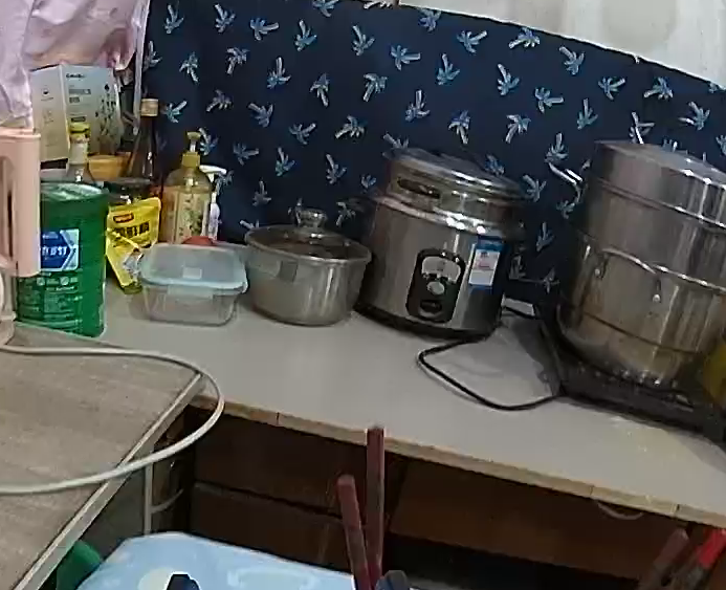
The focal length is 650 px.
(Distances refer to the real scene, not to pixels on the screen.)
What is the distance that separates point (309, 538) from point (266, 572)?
0.38m

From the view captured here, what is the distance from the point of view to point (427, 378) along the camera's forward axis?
33.10 inches

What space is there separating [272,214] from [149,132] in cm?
31.8

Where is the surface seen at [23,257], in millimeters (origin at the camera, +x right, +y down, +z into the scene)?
(-340, -50, 591)

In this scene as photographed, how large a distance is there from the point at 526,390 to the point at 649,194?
323 millimetres

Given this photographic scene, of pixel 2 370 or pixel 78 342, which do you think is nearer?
pixel 2 370

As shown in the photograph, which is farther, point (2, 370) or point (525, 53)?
point (525, 53)

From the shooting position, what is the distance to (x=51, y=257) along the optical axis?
684 mm

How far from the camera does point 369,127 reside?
46.36 inches

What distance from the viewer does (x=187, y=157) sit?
1.05m

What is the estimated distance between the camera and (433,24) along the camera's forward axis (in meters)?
1.10

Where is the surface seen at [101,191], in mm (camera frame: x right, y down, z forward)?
(-311, -135, 733)

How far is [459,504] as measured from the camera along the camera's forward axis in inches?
30.77

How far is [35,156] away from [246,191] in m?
0.71

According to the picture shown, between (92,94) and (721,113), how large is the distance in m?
1.16

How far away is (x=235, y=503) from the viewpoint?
0.84 meters

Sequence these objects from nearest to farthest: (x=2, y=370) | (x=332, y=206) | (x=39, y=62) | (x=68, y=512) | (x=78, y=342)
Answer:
1. (x=68, y=512)
2. (x=2, y=370)
3. (x=78, y=342)
4. (x=39, y=62)
5. (x=332, y=206)

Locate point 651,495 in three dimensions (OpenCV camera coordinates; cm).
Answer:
(34.1, 21.5, 67.1)

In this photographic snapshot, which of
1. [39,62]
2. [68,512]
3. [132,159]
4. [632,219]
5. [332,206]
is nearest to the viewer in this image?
[68,512]

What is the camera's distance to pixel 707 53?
3.769 ft

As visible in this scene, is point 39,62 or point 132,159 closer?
point 39,62

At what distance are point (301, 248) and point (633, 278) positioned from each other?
463 mm

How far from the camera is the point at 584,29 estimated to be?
1.17 m
